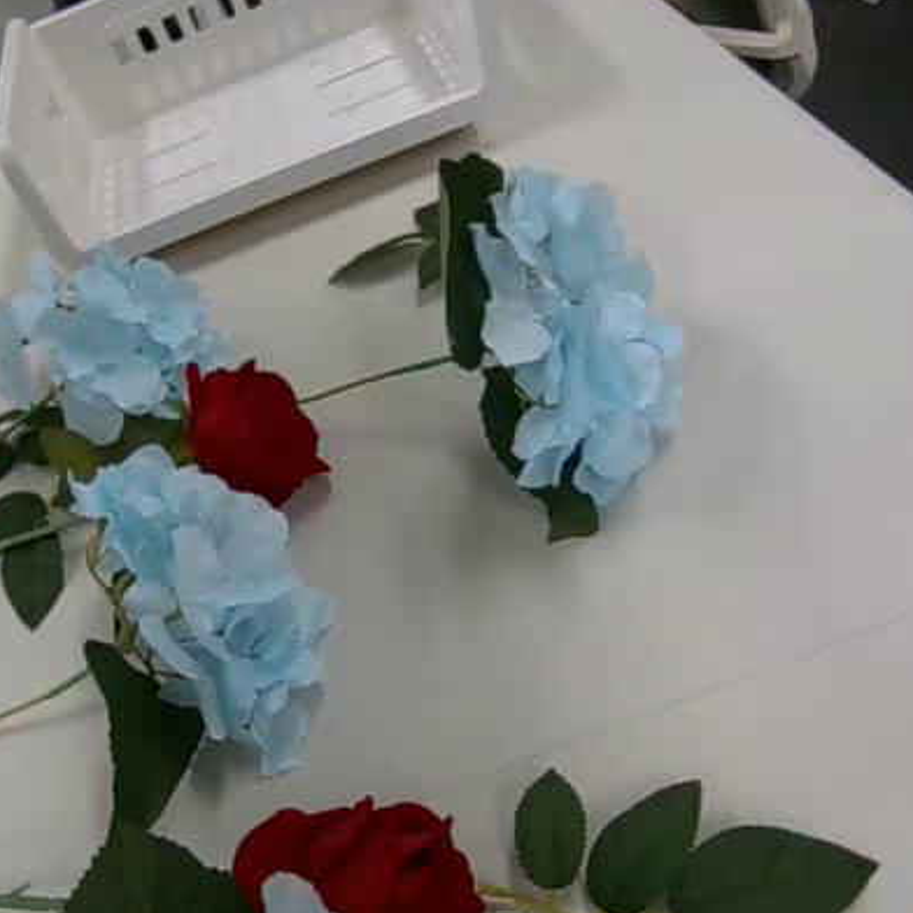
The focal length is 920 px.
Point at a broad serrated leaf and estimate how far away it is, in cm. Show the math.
Pixel: (632, 862)
Opposite edges: (602, 910), (689, 780)
Apparent size = sqrt((689 - 602)**2 + (910 - 780)**2) = 156 px
Actual size ~ 6.0 cm
Depth = focal length * actual size / apparent size = 920 * 6.0 / 156 = 35.4 cm
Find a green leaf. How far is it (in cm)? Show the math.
Pixel: (741, 883)
Opposite edges: (674, 887), (865, 887)
Apparent size = 865 - 674 = 191 px
Actual size ~ 6.6 cm
Depth = focal length * actual size / apparent size = 920 * 6.6 / 191 = 31.8 cm
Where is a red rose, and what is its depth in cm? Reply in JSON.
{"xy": [408, 883], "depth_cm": 32.0}
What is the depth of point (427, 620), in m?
0.448
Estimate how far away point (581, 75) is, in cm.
70.8
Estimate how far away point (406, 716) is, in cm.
42.1
